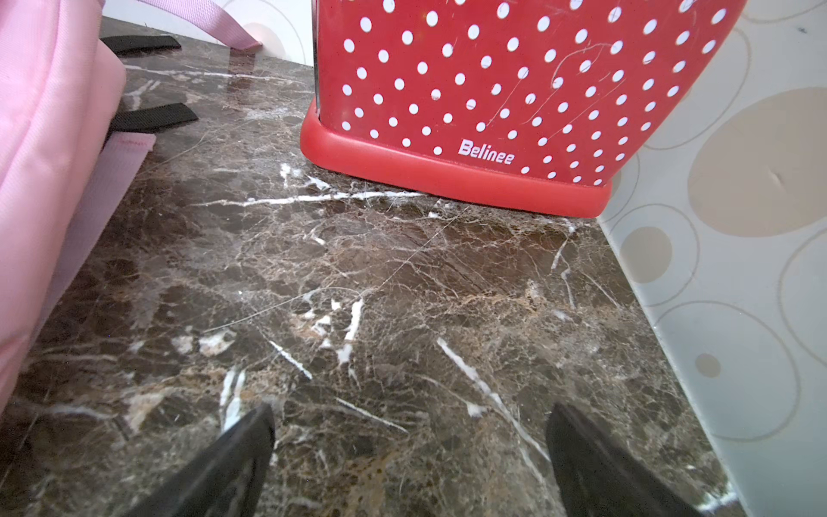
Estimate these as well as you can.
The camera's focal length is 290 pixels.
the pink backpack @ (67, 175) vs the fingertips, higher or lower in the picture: higher
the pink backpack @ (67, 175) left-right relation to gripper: left
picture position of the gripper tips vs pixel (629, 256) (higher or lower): lower
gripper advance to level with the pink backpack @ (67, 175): 0.064 m
